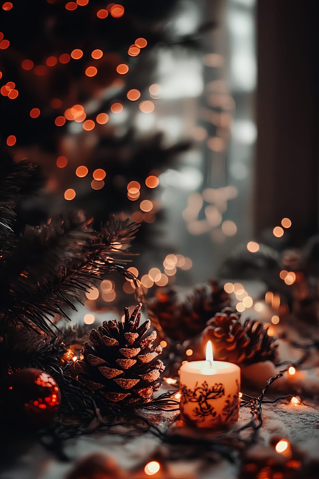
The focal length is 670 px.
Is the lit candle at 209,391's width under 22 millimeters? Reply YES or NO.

NO

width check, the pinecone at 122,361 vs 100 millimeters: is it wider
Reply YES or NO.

NO

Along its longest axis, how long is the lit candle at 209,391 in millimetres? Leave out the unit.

67

